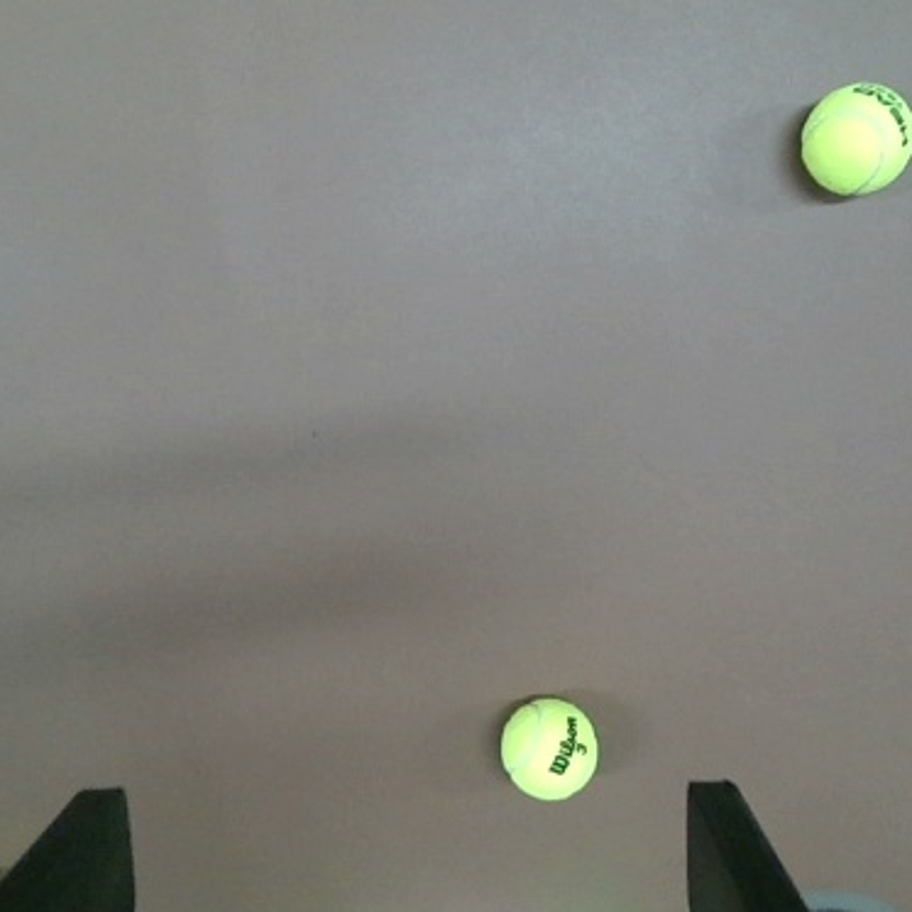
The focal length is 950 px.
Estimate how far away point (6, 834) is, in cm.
71.9
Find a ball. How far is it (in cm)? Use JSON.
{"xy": [861, 130], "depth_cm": 56.0}
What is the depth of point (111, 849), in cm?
14.2
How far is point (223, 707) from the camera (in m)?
0.698
